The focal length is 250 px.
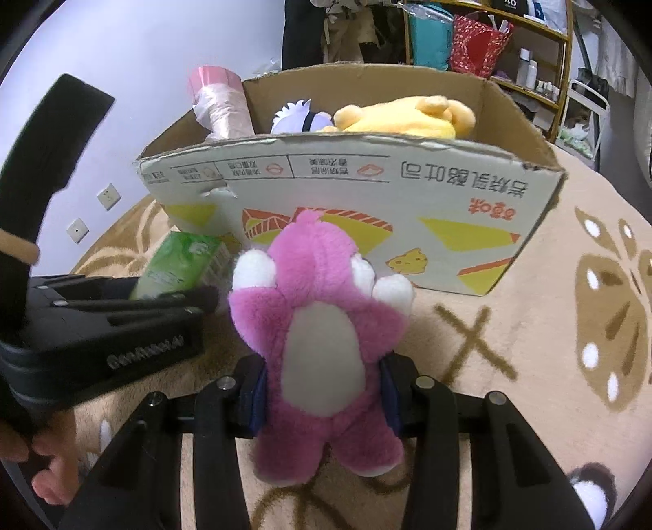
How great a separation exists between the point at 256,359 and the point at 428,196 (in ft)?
0.322

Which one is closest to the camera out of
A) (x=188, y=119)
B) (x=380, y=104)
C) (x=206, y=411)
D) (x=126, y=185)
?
(x=206, y=411)

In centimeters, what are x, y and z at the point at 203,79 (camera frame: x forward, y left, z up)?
(15.0, 10.4, 16.4)

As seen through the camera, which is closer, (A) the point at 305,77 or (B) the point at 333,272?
(B) the point at 333,272

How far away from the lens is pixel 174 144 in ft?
0.517

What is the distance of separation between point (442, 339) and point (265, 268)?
0.121 metres

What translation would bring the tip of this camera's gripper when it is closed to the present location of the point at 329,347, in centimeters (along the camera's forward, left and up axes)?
(-3.6, 0.0, 0.7)

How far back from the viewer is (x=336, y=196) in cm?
11.6

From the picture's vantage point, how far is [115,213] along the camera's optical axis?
0.791 meters

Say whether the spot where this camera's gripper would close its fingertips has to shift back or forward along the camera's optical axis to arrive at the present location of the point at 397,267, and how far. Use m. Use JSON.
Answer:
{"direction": "forward", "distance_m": 0.023}

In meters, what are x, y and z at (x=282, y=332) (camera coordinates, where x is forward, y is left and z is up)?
(0.094, 0.017, -0.024)

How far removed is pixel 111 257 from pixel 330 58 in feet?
3.620

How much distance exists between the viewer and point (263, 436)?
0.259ft

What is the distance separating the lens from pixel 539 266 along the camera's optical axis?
0.527 feet

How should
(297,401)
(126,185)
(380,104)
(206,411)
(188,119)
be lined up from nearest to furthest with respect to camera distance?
(206,411) < (297,401) < (380,104) < (188,119) < (126,185)

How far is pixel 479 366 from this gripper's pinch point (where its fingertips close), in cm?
10.2

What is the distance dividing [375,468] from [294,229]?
0.108 metres

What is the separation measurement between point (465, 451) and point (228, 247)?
0.221m

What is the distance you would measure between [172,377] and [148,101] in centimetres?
109.4

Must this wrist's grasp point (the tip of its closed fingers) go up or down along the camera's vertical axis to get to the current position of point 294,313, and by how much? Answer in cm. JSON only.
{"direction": "up", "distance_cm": 2.0}

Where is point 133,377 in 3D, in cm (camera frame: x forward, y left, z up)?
(6.4, 6.8, -3.8)

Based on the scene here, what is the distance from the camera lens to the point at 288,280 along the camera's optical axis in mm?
99

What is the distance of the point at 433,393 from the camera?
0.069m

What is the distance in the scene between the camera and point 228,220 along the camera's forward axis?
0.157 meters

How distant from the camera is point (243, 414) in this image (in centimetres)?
6.5

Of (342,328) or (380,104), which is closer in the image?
(342,328)

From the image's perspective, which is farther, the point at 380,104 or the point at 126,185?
the point at 126,185
